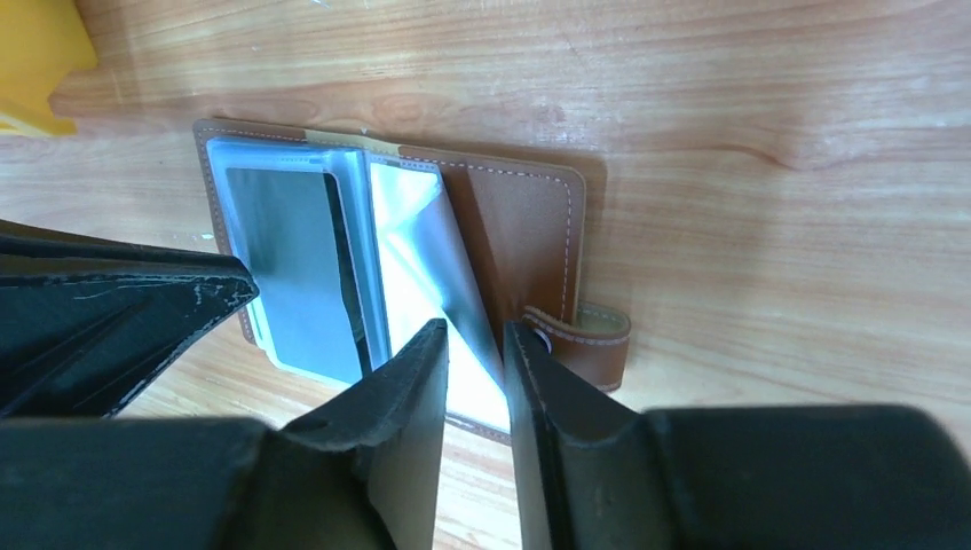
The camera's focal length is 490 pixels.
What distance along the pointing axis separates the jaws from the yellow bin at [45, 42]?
Around 4.3 inches.
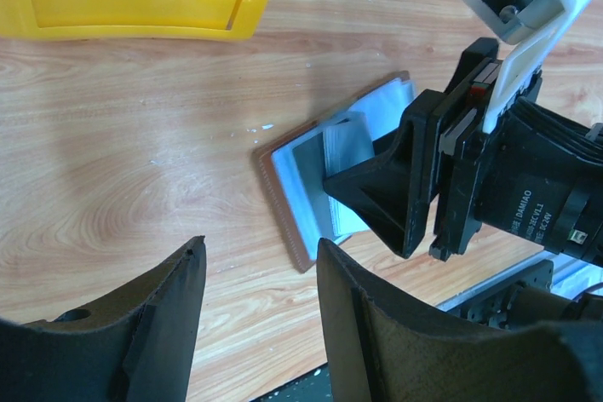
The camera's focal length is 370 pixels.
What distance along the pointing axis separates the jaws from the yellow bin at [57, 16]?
Around 2.9 inches.
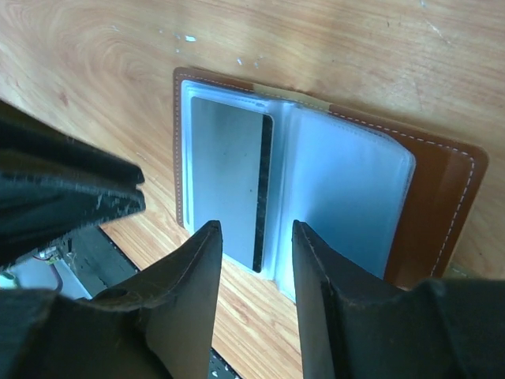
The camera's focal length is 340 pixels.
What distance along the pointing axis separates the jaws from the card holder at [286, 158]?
Around 0.9 inches.
